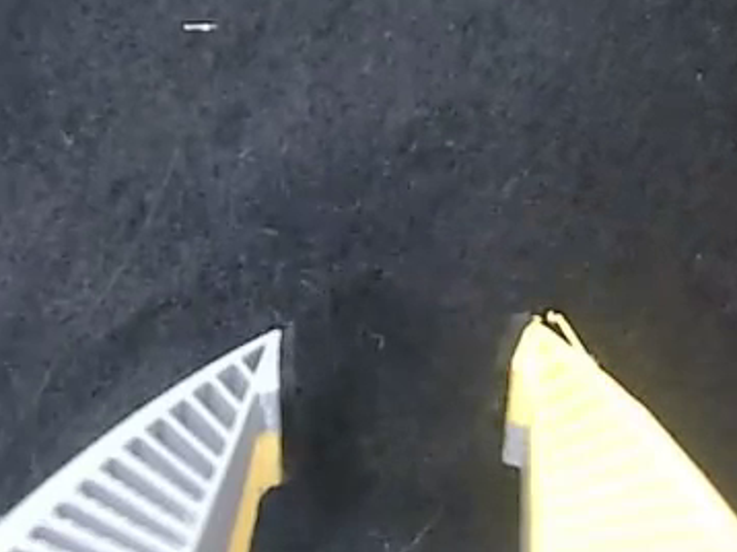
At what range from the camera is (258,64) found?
0.137 m

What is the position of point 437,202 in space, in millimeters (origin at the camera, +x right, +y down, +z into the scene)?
(10, -11, 141)

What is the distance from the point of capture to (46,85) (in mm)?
134

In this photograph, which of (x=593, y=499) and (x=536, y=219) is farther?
(x=536, y=219)

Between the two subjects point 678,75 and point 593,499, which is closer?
point 593,499

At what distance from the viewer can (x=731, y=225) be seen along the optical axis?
14.6 centimetres

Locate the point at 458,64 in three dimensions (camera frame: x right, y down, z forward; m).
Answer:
(0.014, -0.032, 0.140)

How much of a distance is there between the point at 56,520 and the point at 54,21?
2.90 inches

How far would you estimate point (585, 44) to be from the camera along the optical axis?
0.142 metres

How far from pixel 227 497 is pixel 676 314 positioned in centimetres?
7.7

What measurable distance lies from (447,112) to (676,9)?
0.127ft

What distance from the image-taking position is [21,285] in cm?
13.5

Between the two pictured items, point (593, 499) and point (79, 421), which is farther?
point (79, 421)

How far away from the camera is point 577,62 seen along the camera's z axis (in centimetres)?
14.2

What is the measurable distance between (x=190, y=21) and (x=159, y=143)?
0.018 metres

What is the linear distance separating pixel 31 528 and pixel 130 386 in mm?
45

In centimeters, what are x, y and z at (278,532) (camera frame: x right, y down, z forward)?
(-1.3, 3.8, 14.2)

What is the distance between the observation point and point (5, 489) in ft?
0.449

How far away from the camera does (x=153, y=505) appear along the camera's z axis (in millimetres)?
98

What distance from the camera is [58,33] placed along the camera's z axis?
0.133 m
